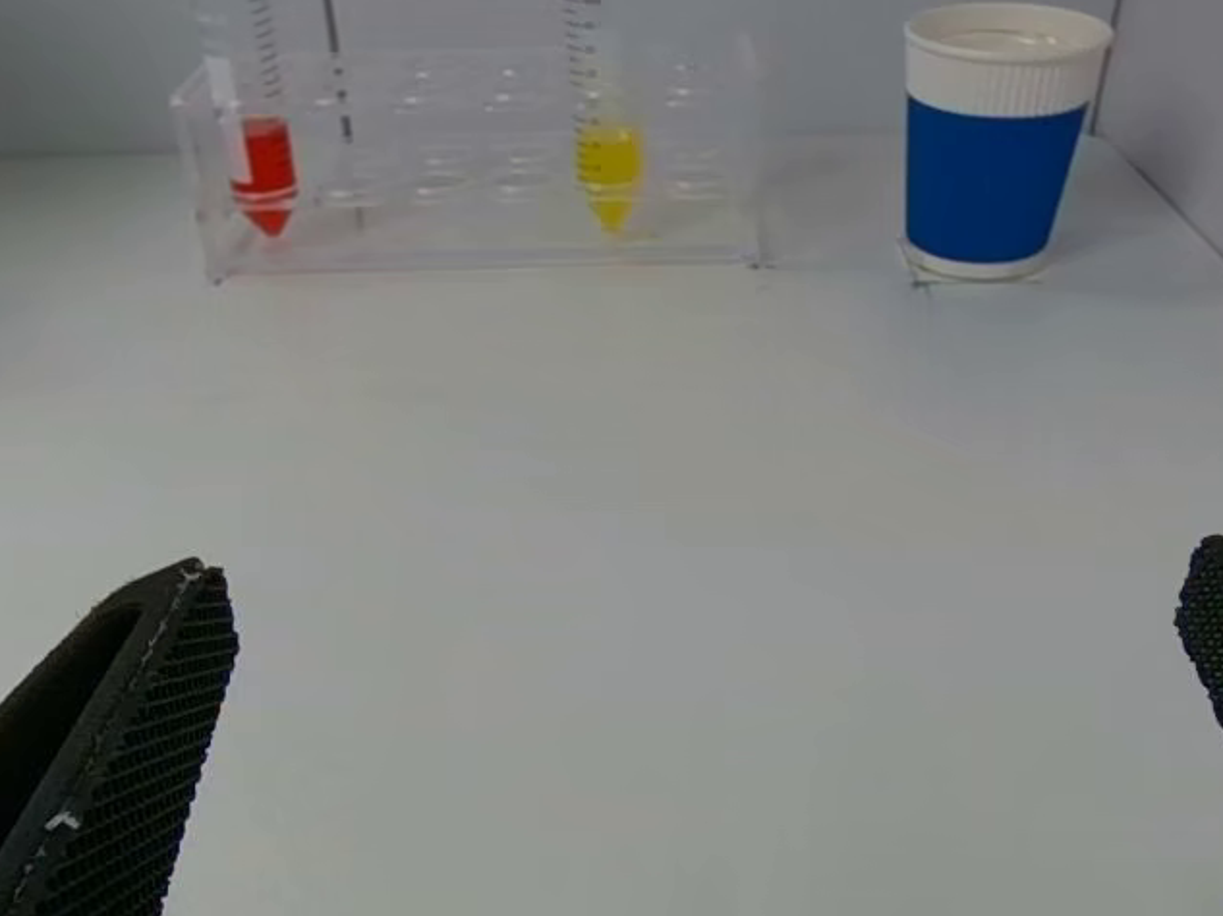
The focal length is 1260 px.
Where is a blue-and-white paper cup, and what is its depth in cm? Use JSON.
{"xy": [1009, 60], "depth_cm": 44.3}
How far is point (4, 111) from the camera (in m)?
0.662
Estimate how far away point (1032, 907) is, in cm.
26.2
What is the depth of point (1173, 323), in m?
0.478
